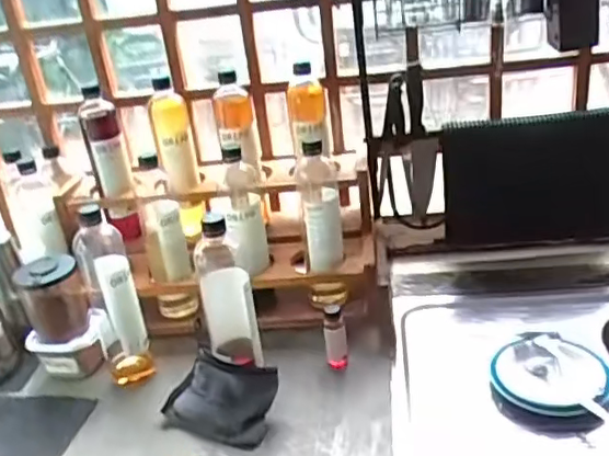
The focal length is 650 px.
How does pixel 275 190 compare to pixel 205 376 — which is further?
pixel 275 190

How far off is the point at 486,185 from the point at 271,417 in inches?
23.06

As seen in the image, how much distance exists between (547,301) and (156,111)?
2.329ft

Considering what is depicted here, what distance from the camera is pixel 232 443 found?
0.825 metres

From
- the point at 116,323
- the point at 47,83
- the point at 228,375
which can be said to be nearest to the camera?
the point at 228,375

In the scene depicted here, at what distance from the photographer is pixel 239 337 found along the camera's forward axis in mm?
899

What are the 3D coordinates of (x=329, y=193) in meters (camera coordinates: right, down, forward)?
(0.039, -0.055, 1.031)

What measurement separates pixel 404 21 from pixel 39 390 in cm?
79.5

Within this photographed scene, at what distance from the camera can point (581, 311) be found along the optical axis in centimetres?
101.2

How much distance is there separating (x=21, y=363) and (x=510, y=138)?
0.866 m

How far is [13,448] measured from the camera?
853 mm

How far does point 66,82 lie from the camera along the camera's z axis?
3.743ft

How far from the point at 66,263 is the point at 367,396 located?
48.5cm

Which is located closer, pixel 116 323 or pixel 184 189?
pixel 116 323

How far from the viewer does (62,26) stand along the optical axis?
3.694ft

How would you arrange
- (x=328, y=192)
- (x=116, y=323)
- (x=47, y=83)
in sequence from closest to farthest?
(x=116, y=323) → (x=328, y=192) → (x=47, y=83)

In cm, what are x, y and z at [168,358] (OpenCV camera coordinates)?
(-21.0, 20.2, 100.0)

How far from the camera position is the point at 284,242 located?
1.090 meters

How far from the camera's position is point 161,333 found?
103.7 cm

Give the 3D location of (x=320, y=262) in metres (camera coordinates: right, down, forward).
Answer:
(0.024, 0.053, 0.992)

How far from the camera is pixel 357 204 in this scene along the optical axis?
3.666ft

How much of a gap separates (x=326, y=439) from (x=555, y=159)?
648mm

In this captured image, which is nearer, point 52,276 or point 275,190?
point 52,276
